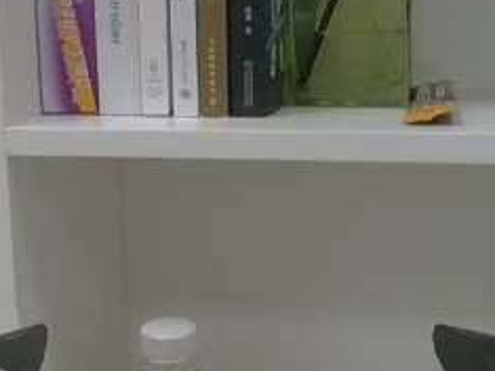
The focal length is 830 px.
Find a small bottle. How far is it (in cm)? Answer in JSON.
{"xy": [169, 369], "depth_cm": 55.9}
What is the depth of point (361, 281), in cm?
74.6
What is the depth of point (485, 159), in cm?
47.3
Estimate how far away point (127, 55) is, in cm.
56.4
